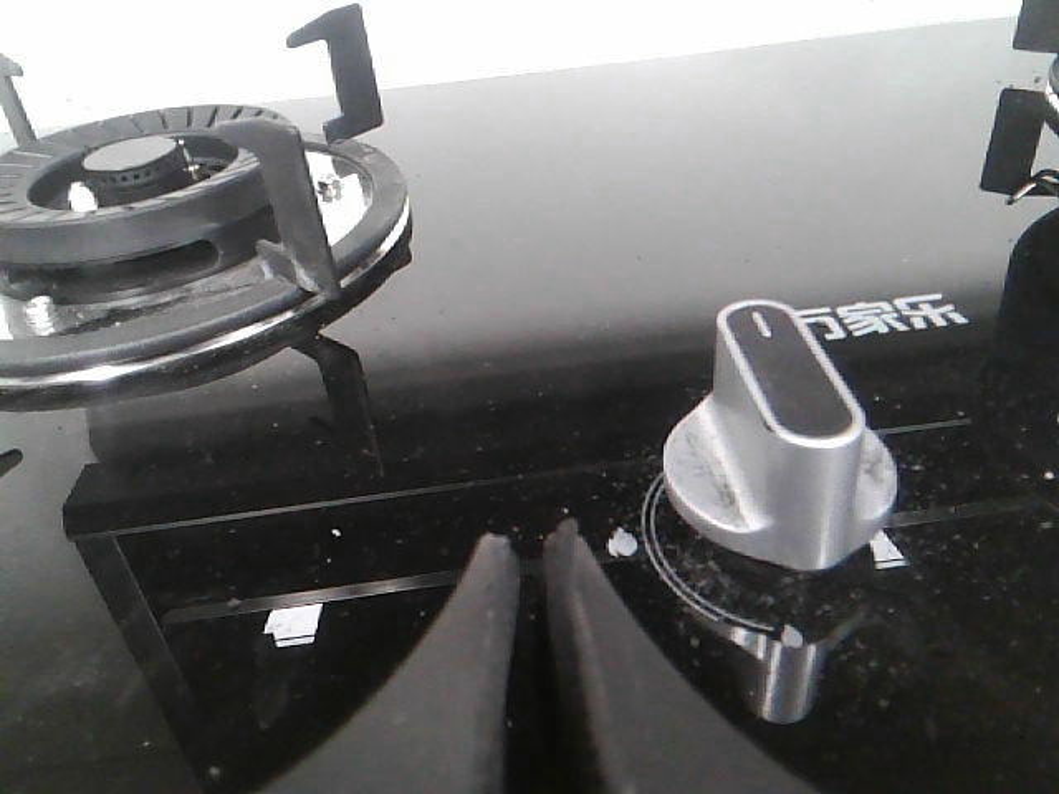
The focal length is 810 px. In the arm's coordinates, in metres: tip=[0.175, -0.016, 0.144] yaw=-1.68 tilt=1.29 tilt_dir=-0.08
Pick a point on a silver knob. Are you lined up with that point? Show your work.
Silver knob: pixel (781, 475)
Spot straight below the gripper: (541, 725)
Offset right in the image ~ 0.044 m
Offset up in the image ~ 0.029 m
Image right, in the arm's axes = (cos(yaw), sin(yaw)) = (cos(-1.68), sin(-1.68)) = (-0.109, -0.994)
Image up, in the arm's axes = (-sin(yaw), cos(yaw)) = (0.994, -0.109)
Move = offset right * image right + offset up * image up = 0.044 * (-0.109, -0.994) + 0.029 * (0.994, -0.109) = (0.024, -0.047) m
Goal = tip + move = (0.175, -0.016) + (0.024, -0.047) = (0.199, -0.063) m
Distance to move = sqrt(0.024**2 + (-0.047)**2) = 0.053 m
Lined up (within 0.02 m)? 0.053 >= 0.02, so no
